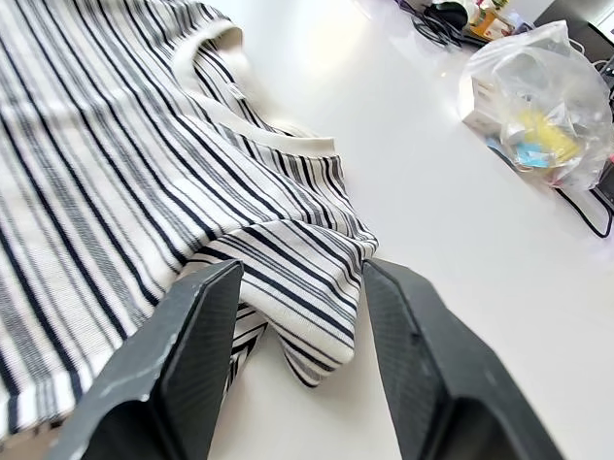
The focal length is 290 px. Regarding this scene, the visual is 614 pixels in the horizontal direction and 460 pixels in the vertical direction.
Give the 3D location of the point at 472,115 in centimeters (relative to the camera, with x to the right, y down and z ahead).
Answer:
(24.7, -17.1, 45.4)

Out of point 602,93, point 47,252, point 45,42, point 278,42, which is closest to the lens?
point 47,252

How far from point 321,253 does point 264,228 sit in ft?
0.105

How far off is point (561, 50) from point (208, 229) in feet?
1.712

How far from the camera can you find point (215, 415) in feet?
0.244

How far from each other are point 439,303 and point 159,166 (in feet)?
0.543

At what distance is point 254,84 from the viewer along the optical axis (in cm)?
26.0

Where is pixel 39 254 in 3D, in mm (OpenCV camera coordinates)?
(-115, 11, 125)

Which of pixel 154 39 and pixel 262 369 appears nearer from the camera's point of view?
pixel 262 369

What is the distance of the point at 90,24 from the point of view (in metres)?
0.221

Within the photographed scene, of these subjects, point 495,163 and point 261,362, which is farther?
point 495,163

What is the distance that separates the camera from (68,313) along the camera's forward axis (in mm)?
118

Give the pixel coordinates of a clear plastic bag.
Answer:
[536, 105]

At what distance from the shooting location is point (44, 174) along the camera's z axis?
14.5 cm

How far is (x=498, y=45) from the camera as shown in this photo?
1.367 ft

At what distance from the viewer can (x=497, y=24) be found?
851 mm

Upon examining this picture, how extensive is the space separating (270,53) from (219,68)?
0.308 ft

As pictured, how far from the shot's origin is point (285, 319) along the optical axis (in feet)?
0.436
